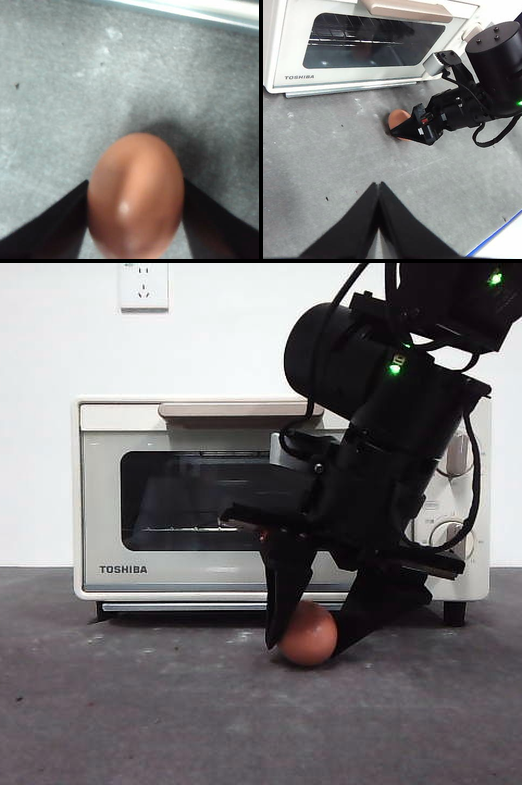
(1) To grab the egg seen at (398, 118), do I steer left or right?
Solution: right
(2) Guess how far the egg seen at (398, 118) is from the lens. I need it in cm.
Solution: 42.4 cm
